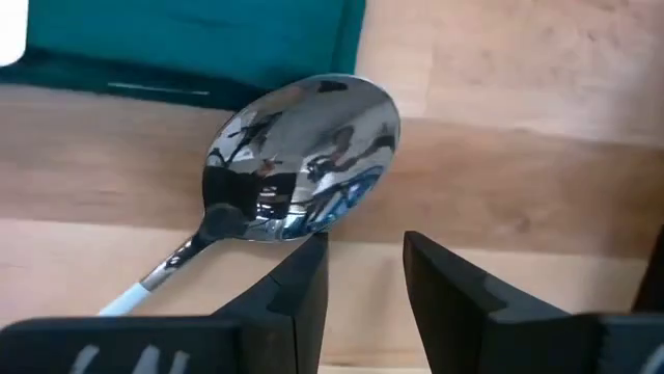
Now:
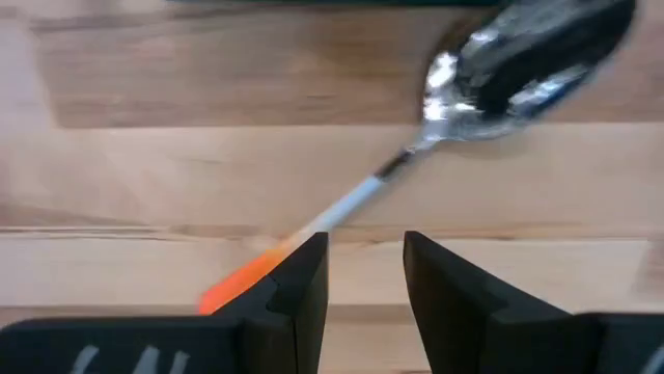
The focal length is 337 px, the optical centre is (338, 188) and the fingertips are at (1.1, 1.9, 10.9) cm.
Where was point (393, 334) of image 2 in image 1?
out of view
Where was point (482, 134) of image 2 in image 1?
[270, 236]
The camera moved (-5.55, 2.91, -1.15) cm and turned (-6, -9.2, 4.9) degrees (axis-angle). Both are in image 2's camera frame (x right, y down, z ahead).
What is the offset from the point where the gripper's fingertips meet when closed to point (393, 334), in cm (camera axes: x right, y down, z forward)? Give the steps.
Same point in image 1: out of view, so can't triangulate
Depth by eye ≈ 16.9 cm
Right of the camera = (x - centre x) · depth / focal length = (393 - 338) · 16.9 / 337 = 2.8 cm
Down from the camera = (y - centre y) · depth / focal length = (334 - 188) · 16.9 / 337 = 7.3 cm
Offset = (right, down, depth) - fingertips = (2.8, 7.3, 16.9) - (1.1, 1.9, 10.9) = (1.7, 5.4, 6.0) cm
Between the fingers? no
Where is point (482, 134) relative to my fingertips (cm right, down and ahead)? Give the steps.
Same point in image 1: (270, 236)
Lens distortion: small
Without the rotation = (270, 236) rotated by (6, 9.2, -4.9) degrees = (328, 203)
Parallax in x = 328 - 482 = -154 px
Pixels from centre = 328 - 338 = -10 px
Depth = (focal length · move right - pixels from centre · move ahead) / parallax = (337 · (-5.55) - (-10) · (-1.15)) / (-154) = (-1870.35 - 11.5) / (-154) = -1881.85 / (-154) = 12.2 cm
Right of the camera = (x - centre x) · depth / focal length = (482 - 338) · 12.2 / 337 = 5.2 cm
Down from the camera = (y - centre y) · depth / focal length = (134 - 188) · 12.2 / 337 = -2.0 cm
Offset = (right, down, depth) - fingertips = (5.2, -2.0, 12.2) - (1.1, 1.9, 10.9) = (4.1, -3.9, 1.3) cm
Between the fingers? no
